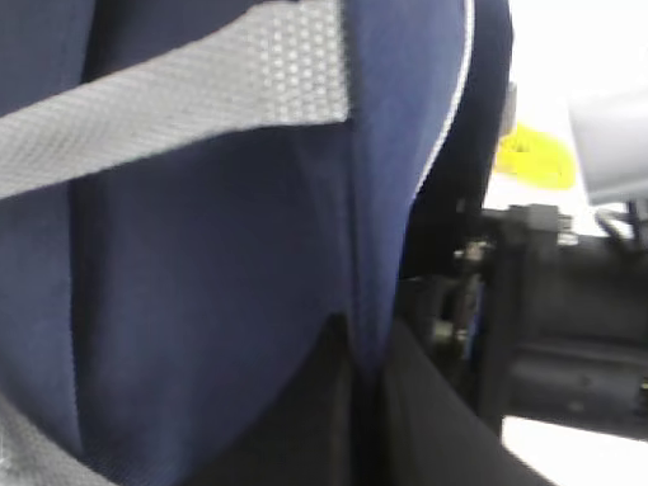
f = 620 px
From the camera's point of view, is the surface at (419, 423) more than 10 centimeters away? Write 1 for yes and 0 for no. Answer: 0
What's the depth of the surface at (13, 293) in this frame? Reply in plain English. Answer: In this image, the depth of the surface at (13, 293) is roughly 13.3 centimeters.
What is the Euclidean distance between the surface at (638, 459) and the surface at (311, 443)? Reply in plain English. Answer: The distance of the surface at (638, 459) from the surface at (311, 443) is about 54.5 centimeters.
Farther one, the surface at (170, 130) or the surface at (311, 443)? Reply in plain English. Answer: Of the two, the surface at (170, 130) and the surface at (311, 443), the farther is the surface at (170, 130).
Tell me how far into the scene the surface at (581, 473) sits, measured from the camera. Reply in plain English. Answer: From the viewpoint of this photo, the surface at (581, 473) is 49.2 centimeters away.
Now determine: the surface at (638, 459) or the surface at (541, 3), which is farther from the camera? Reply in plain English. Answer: Of the surface at (638, 459) and the surface at (541, 3), the one with the larger depth is the surface at (638, 459).
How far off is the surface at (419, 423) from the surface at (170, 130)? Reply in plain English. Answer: Between the surface at (170, 130) and the surface at (419, 423), the distance is 6.4 centimeters.
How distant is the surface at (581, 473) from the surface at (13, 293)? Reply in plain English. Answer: As the crow flies, the surface at (13, 293) to the surface at (581, 473) is 47.6 centimeters.
